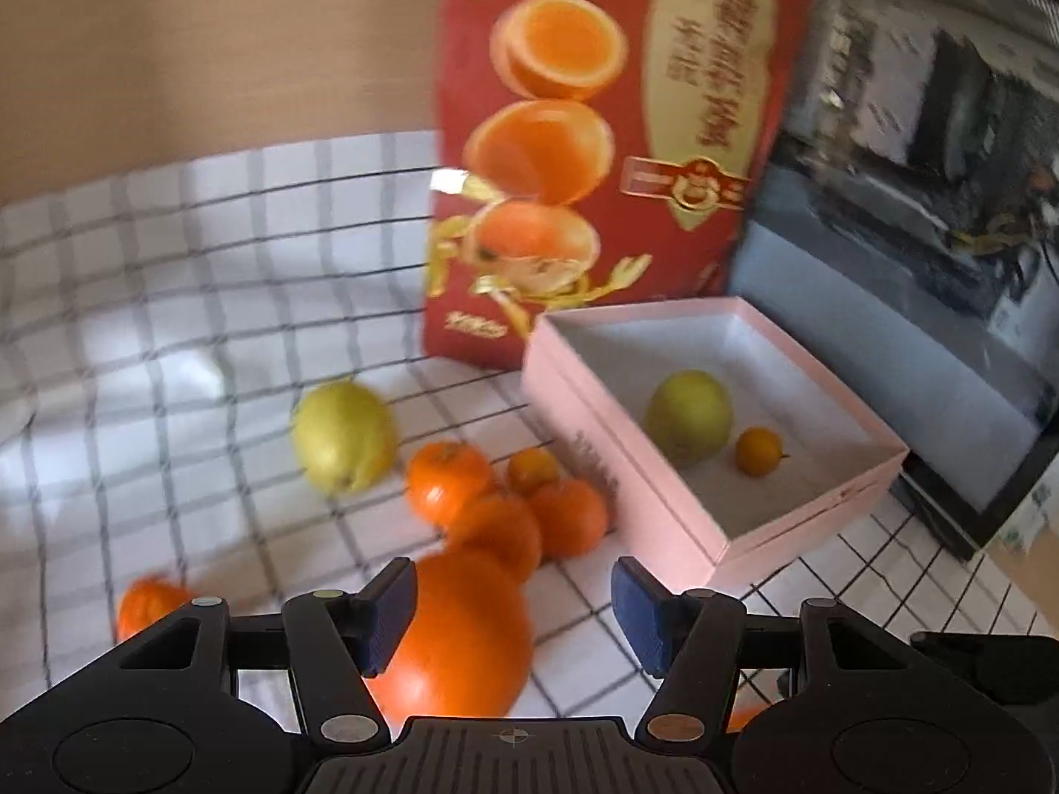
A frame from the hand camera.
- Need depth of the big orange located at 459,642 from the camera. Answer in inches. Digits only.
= 7.3
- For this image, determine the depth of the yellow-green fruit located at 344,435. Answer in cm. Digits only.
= 27.3
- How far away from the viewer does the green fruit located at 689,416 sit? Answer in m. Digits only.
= 0.327
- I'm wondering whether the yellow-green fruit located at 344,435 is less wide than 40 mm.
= No
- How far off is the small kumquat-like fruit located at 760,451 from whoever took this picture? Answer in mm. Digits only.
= 344
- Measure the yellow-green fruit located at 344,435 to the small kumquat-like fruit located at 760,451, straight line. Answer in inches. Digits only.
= 10.3
